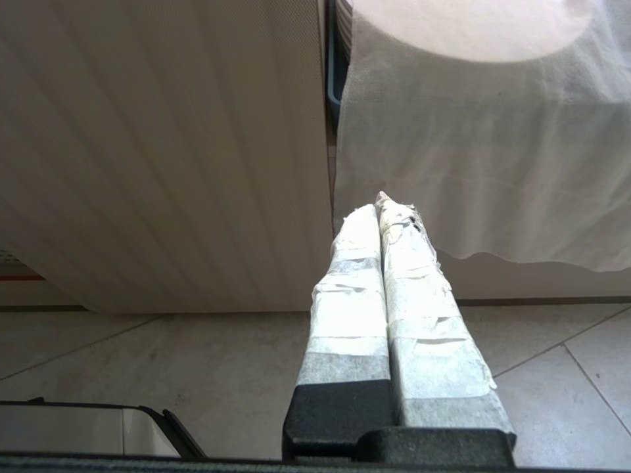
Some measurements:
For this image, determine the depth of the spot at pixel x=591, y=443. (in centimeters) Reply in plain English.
Seen from the camera, the spot at pixel x=591, y=443 lies at a depth of 59 cm.
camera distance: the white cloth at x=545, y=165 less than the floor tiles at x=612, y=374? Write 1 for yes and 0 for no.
1
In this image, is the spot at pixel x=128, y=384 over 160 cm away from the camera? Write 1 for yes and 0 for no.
0
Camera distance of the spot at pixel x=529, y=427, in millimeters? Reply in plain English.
The estimated depth of the spot at pixel x=529, y=427 from the camera is 609 mm.
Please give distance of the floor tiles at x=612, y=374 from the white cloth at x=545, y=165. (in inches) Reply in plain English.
Measured point to point, the floor tiles at x=612, y=374 and the white cloth at x=545, y=165 are 18 in apart.
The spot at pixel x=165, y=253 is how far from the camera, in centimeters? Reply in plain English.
The spot at pixel x=165, y=253 is at a depth of 54 cm.
